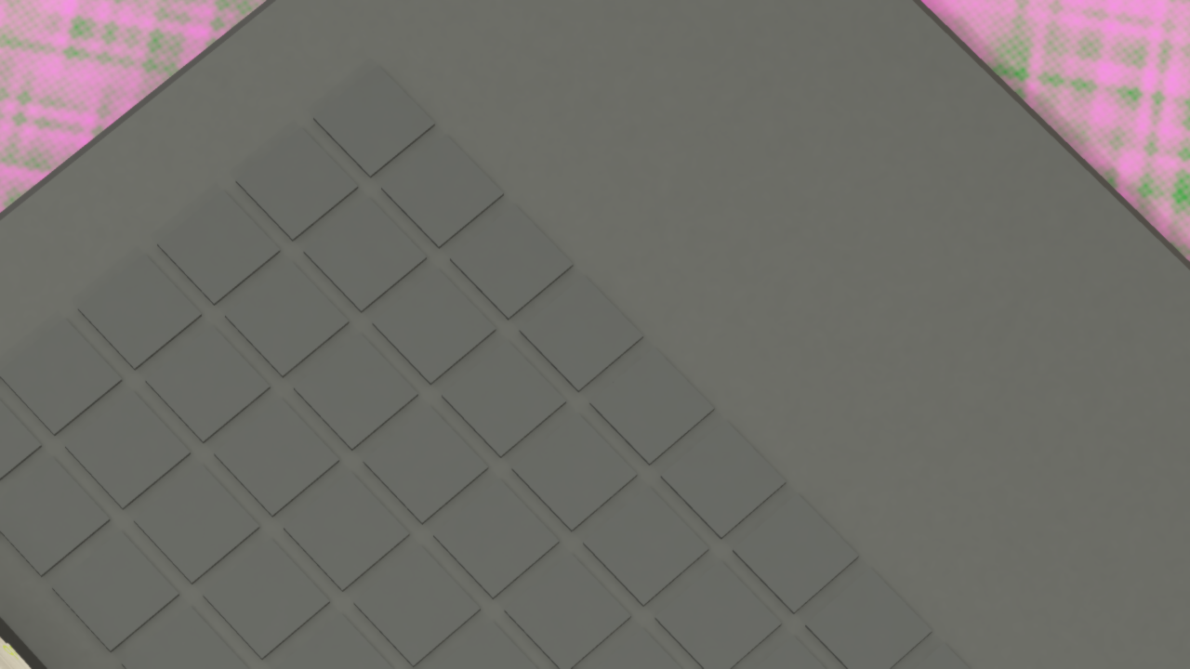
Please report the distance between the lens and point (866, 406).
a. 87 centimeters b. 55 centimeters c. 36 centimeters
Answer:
a
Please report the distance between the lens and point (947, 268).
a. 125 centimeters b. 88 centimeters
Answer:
b
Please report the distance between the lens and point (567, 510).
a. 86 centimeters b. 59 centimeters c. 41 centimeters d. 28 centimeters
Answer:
a
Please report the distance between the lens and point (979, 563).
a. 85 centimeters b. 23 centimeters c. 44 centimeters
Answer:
a
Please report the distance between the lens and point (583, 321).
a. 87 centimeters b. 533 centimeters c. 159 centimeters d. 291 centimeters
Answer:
a
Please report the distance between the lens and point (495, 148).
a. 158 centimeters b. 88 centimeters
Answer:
b
